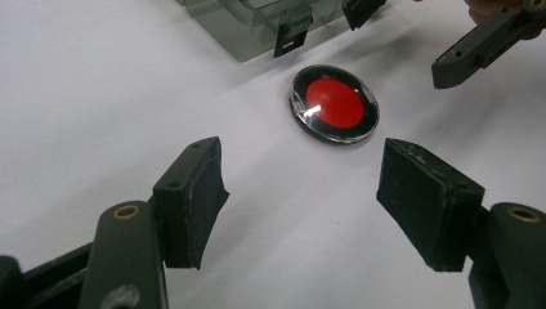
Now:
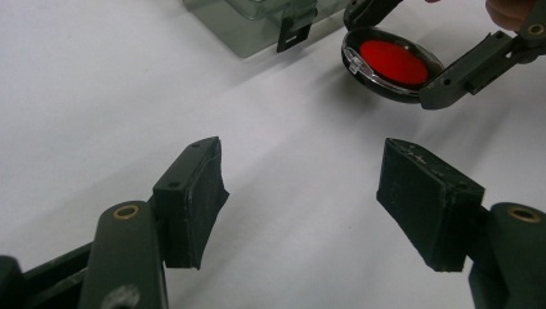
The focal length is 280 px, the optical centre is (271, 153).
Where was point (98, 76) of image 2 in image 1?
[104, 77]
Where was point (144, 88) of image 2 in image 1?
[148, 89]
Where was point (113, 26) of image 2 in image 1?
[120, 31]
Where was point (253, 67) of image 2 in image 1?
[251, 71]
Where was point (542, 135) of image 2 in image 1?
[534, 140]
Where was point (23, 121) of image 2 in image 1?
[34, 118]
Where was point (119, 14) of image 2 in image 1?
[125, 20]
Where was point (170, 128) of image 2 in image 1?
[171, 126]
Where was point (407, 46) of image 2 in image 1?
moved
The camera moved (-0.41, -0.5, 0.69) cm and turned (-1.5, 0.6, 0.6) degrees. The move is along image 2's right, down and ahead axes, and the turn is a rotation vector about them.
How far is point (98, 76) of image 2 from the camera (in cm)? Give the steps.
In image 1: (104, 77)
Lens distortion: small
Without the rotation = (104, 77) rotated by (1.5, -0.6, -0.6) degrees = (98, 70)
Parallax in y = 70 - 76 = -6 px, too small to triangulate
Estimated depth ≈ 15.0 cm
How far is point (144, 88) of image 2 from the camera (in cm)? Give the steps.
In image 1: (148, 89)
Lens distortion: small
Without the rotation = (148, 89) rotated by (1.5, -0.6, -0.6) degrees = (143, 82)
Parallax in y = 82 - 88 = -6 px, too small to triangulate
Estimated depth ≈ 15.3 cm
